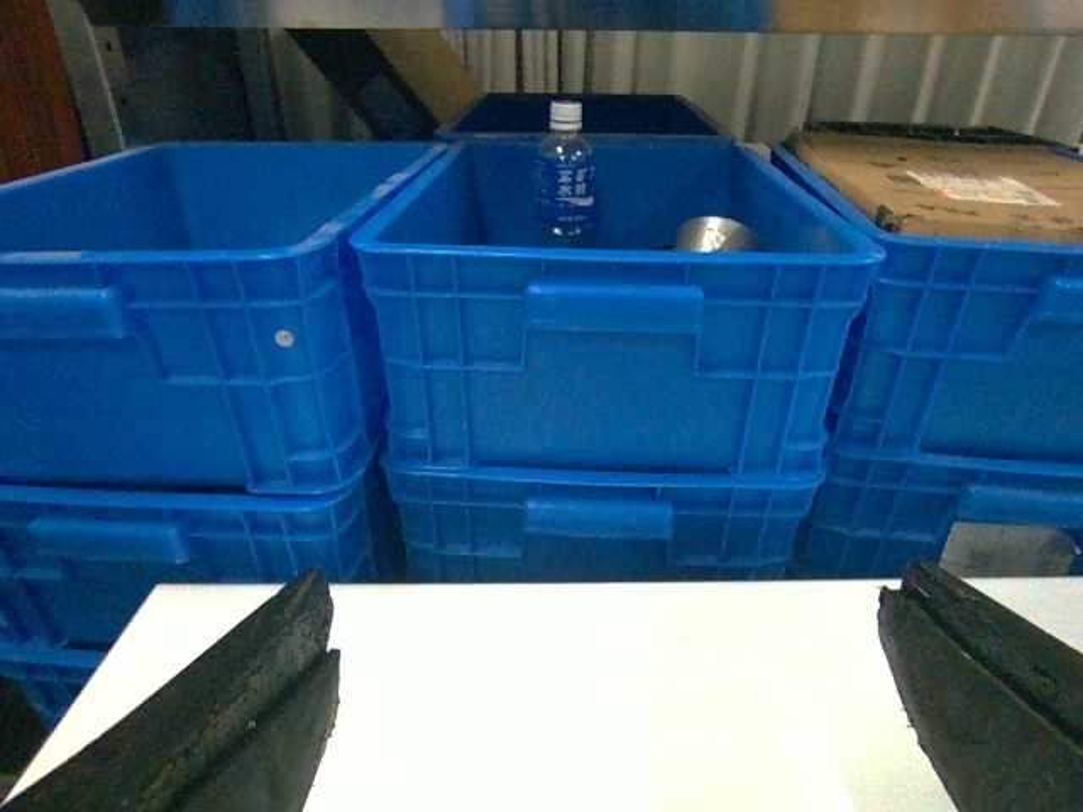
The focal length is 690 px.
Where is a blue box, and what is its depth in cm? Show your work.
Position in the image: (615, 356)
Endpoints: (369, 296), (858, 310)
Size in the image = √((858 − 369)² + (310 − 296)²) = 489 px
Real size ≈ 29.1 cm
Depth = focal length × real size / size in the image = 690 × 29.1 / 489 = 41.1 cm
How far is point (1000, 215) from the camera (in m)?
0.513
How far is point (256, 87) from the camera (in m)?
0.954
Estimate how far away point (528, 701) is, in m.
0.374
